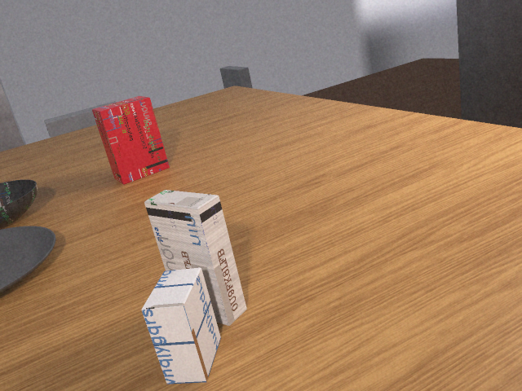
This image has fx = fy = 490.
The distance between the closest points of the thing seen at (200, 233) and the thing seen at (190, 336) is 0.012 m.
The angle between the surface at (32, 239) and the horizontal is 22 degrees.
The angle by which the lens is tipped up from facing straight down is 68 degrees.
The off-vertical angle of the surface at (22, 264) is 90 degrees.
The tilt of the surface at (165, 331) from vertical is 0 degrees.
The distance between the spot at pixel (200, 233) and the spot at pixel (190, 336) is 0.060 m.
